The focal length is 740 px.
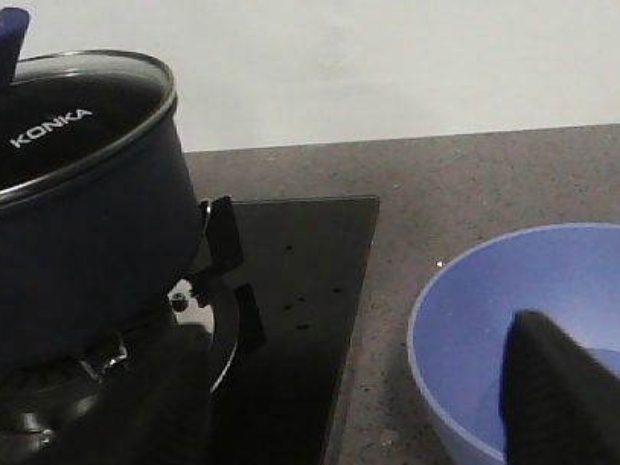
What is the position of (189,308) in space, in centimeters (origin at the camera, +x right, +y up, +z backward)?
(-7.0, -4.4, -44.9)

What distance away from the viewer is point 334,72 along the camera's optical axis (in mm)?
589

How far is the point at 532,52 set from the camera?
0.55m

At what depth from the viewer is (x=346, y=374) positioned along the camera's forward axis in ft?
1.31

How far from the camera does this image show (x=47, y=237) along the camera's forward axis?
31.2 cm

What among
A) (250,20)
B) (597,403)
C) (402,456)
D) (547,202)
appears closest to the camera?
(597,403)

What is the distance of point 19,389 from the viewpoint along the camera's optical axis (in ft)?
1.21

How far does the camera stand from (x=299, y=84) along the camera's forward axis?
60.2cm

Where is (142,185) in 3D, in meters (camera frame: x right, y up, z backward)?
(-0.073, 0.021, -0.331)

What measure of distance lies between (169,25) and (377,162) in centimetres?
19.8

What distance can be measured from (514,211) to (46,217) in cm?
30.8

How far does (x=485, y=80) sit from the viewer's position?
22.41 inches

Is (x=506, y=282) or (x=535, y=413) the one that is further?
(x=506, y=282)

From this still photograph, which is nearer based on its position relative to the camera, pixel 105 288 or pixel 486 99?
pixel 105 288

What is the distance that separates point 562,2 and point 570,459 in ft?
1.63

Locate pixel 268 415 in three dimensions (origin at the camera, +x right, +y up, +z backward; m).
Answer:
(-0.020, -0.089, -0.379)

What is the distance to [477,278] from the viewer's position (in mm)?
347

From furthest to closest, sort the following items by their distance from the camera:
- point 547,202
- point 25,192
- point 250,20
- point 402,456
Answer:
point 250,20 > point 547,202 > point 402,456 > point 25,192

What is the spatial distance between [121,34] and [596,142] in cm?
38.5

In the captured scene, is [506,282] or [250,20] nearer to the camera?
[506,282]

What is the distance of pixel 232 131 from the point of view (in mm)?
640

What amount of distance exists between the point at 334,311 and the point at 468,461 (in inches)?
6.77

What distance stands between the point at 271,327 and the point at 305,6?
26.0cm
